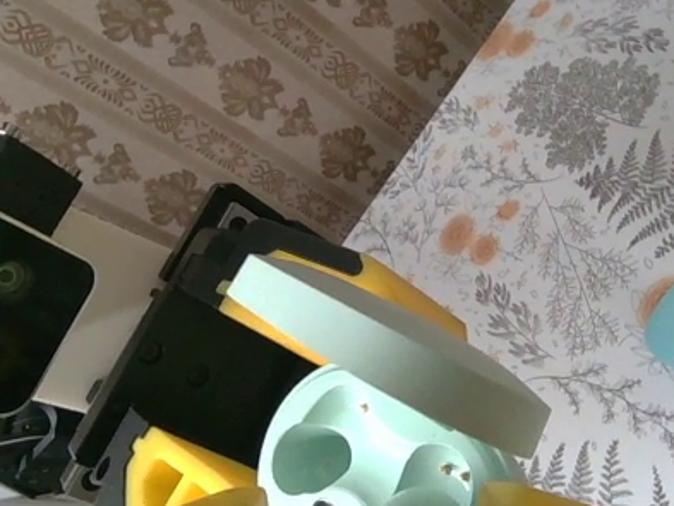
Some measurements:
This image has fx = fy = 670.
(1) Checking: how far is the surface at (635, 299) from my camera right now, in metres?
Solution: 0.439
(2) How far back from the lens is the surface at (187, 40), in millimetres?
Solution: 660
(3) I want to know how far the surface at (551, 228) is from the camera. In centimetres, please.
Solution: 51.9
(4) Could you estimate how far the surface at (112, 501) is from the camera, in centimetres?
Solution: 15.6
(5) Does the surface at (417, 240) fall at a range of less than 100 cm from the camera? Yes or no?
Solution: Yes.
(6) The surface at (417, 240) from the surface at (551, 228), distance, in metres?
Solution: 0.150
